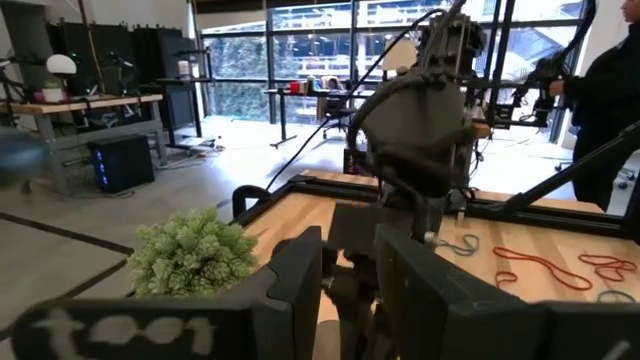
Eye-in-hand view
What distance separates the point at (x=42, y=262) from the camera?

2.06 m

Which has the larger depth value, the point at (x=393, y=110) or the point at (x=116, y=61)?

the point at (x=116, y=61)

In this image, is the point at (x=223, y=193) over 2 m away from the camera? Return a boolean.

true

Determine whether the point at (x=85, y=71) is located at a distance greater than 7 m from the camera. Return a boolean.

false

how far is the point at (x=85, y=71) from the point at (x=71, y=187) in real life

1.23 m

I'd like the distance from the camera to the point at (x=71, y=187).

3.26 m

